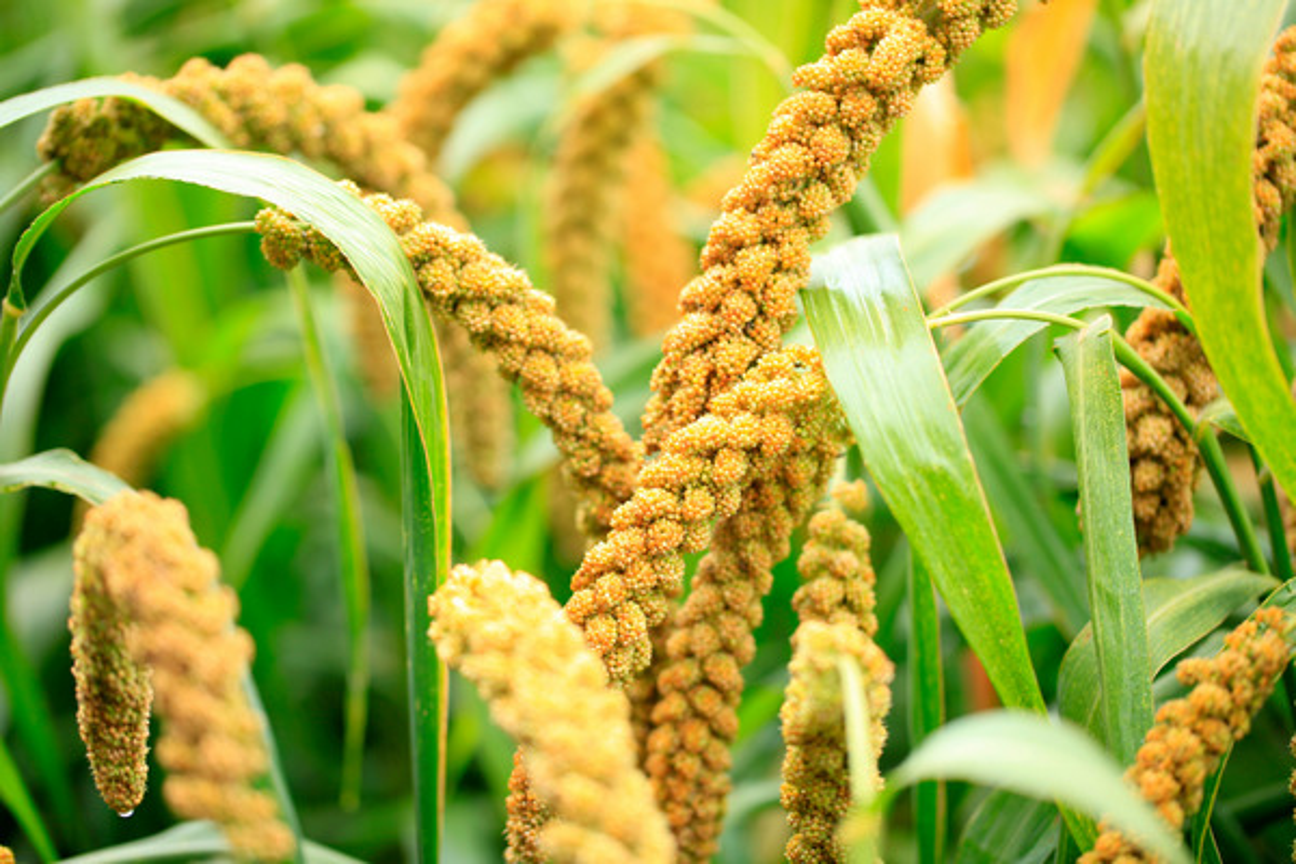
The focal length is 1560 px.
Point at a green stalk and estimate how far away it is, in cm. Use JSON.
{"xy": [344, 541], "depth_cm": 65.1}
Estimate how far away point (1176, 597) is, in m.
0.546
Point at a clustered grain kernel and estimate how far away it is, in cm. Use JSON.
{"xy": [504, 338], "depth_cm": 49.2}
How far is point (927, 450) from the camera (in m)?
0.459
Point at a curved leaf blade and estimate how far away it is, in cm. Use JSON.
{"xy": [919, 443], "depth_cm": 45.9}
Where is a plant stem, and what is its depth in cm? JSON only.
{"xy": [1206, 454], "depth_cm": 51.8}
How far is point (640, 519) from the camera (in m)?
0.460
